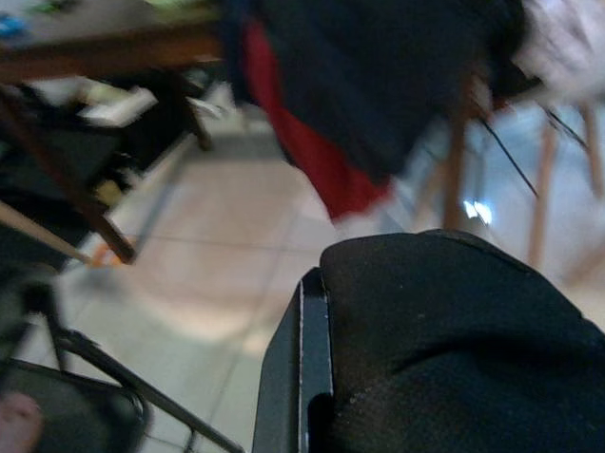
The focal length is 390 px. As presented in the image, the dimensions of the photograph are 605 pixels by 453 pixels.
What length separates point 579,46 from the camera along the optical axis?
0.49 metres

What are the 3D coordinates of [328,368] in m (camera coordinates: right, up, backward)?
(0.004, -0.024, -0.067)

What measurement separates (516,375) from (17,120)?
1.28 metres

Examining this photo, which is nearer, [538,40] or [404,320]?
[404,320]

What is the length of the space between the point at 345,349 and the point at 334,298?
0.55 inches

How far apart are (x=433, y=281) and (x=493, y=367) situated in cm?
1.9

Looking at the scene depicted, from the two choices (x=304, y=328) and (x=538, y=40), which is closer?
(x=304, y=328)

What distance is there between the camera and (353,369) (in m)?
0.07

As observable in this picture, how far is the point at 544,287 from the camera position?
78mm

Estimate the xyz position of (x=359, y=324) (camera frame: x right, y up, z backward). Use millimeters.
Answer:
(10, -18, -72)

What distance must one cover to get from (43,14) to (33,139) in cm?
33.6

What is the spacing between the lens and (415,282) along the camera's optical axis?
7.7 cm

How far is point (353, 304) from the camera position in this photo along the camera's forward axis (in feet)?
0.25

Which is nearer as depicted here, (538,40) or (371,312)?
(371,312)

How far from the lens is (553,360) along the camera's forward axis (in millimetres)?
66

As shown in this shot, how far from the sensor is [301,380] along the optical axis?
66 millimetres

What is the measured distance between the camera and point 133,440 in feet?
2.00
